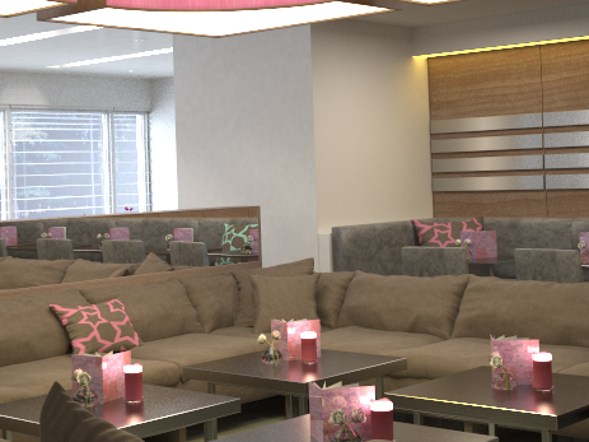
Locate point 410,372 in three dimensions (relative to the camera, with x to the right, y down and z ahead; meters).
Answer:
(0.50, 0.65, 4.94)

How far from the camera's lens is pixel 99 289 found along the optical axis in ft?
17.9

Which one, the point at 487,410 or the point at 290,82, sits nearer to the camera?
the point at 487,410

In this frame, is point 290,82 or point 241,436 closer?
point 241,436

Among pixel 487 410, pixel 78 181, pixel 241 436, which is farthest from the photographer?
pixel 78 181

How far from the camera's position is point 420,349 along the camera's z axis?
501cm

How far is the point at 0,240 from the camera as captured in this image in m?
5.25

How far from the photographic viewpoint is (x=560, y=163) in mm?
7328

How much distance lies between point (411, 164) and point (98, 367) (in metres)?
4.23

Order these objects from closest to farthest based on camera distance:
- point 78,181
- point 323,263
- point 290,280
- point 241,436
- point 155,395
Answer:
point 241,436, point 155,395, point 290,280, point 323,263, point 78,181

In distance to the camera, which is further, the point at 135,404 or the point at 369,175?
the point at 369,175

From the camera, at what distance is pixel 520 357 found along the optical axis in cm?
407

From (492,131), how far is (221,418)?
3096 millimetres

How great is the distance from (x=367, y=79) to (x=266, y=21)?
2.29 metres

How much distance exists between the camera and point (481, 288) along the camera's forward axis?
17.4 feet

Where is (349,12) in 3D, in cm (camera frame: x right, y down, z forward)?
(25, -94, 502)

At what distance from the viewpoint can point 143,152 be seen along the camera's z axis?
14697 mm

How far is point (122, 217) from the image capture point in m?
5.82

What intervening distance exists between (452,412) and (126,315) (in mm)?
2029

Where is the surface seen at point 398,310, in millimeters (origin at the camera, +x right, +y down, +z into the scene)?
(506, 431, 5554)

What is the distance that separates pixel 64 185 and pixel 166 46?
3.37m

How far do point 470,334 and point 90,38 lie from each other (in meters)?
6.02

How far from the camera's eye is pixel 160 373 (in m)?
4.88
